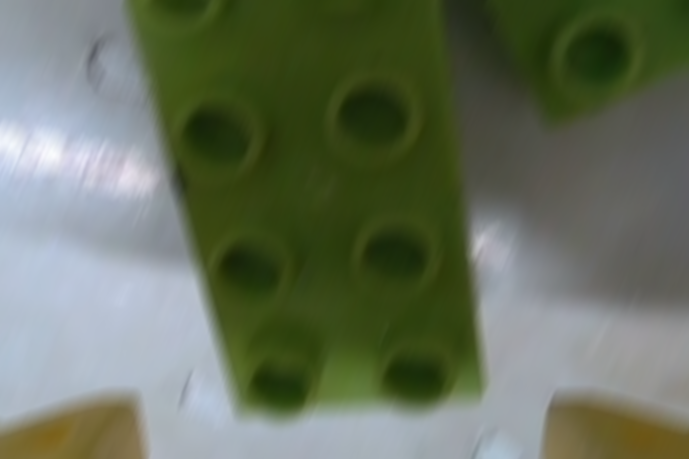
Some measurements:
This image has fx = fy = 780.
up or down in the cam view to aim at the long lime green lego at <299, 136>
up
